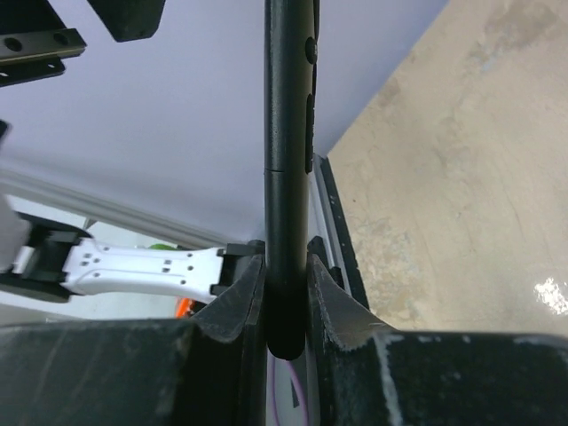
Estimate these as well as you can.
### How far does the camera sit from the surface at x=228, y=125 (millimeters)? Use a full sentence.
From where the picture was taken, the surface at x=228, y=125 is about 609 millimeters away.

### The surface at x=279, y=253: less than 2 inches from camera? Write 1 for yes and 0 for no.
0

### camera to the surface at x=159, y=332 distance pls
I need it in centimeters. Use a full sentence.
The surface at x=159, y=332 lies at roughly 3.4 centimeters from the camera.

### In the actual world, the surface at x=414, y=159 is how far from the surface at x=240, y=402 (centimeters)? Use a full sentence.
distance from the surface at x=414, y=159 to the surface at x=240, y=402 is roughly 40.5 centimeters

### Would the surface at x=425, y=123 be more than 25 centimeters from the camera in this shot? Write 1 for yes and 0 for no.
1

